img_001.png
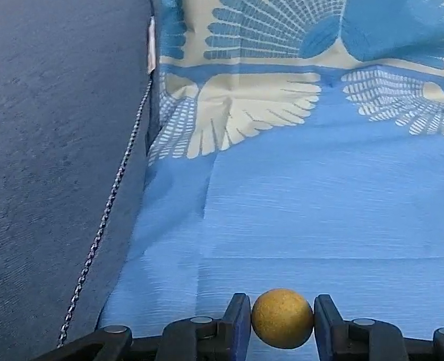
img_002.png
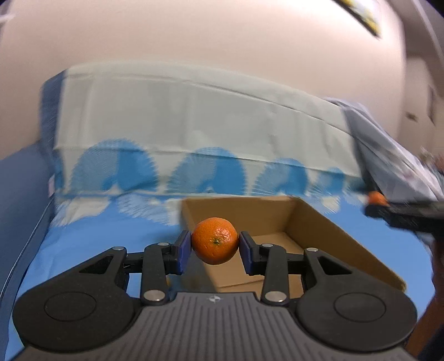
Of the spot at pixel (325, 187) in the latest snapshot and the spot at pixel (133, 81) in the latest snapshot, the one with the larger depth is the spot at pixel (325, 187) in the latest snapshot.
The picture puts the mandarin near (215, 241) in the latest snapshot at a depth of 14 centimeters.
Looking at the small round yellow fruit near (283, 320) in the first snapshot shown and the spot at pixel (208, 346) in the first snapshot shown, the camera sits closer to the spot at pixel (208, 346) in the first snapshot shown.
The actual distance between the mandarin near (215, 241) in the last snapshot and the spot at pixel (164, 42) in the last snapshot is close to 77 centimeters.
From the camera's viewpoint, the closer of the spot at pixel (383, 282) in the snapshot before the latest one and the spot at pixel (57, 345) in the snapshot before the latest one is the spot at pixel (57, 345) in the snapshot before the latest one.
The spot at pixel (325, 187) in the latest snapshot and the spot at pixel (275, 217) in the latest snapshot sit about 54 centimeters from each other.
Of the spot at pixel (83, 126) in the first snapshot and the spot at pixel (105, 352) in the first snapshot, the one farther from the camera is the spot at pixel (83, 126) in the first snapshot.
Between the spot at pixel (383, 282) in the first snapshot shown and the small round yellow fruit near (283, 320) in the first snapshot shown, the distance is 14 centimeters.
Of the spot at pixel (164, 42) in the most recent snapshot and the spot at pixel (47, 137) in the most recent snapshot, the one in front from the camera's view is the spot at pixel (47, 137) in the most recent snapshot.
